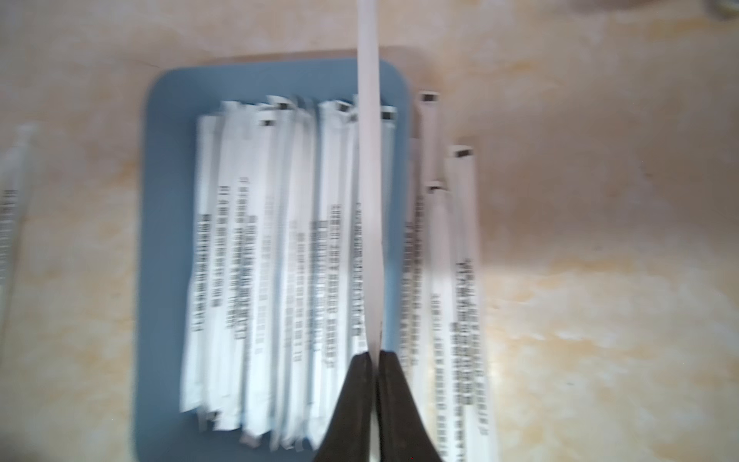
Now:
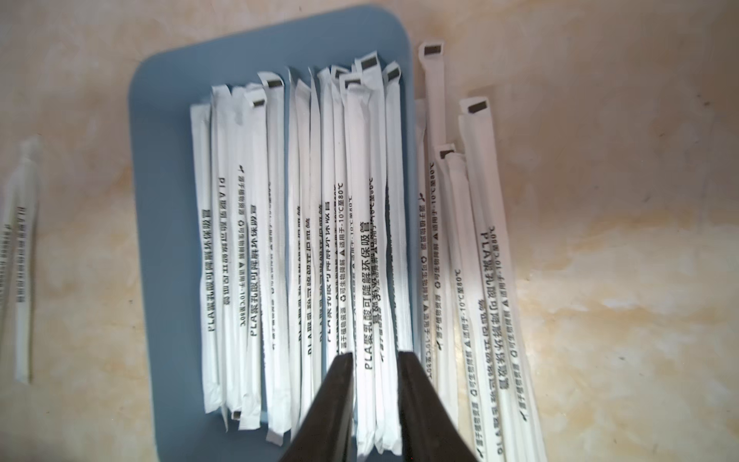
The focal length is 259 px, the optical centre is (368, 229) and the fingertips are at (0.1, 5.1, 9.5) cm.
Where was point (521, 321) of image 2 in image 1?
[487, 345]
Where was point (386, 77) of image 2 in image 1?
[382, 115]
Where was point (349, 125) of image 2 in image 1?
[350, 154]
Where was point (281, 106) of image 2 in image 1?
[287, 128]
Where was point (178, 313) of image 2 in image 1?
[166, 311]
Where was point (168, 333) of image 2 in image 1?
[155, 330]
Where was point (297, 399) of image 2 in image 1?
[280, 402]
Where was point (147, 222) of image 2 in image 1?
[147, 221]
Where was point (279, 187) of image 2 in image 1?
[280, 201]
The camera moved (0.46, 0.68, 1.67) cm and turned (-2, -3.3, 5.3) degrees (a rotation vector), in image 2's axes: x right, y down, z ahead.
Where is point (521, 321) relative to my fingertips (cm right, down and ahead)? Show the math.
Same point in image 1: (487, 345)
Lens distortion: small
Corrected for the turn = (487, 345) rotated by (2, 3.3, -5.3) degrees = (514, 325)
Disparity in x = 514 - 521 = -7 px, too small to triangulate
Depth by eye ~ 15.8 cm
Right of the camera ~ 9.3 cm
Down from the camera ~ 5.3 cm
Offset = (right, down, depth) - fingertips = (9.3, 5.3, 15.8) - (0.1, 5.1, 9.5) = (9.2, 0.2, 6.3) cm
If I closed now, would that point be between the fingertips? no
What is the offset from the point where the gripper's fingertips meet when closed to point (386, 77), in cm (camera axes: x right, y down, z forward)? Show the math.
Same point in image 1: (382, 115)
Lens distortion: small, but non-square pixels can throw off triangulation
Depth by eye ~ 16.1 cm
Right of the camera ~ 1.1 cm
Down from the camera ~ -8.8 cm
Offset = (right, down, depth) - fingertips = (1.1, -8.8, 16.1) - (0.1, 5.1, 9.5) = (1.0, -13.9, 6.6) cm
If I closed now, would that point be between the fingertips? no
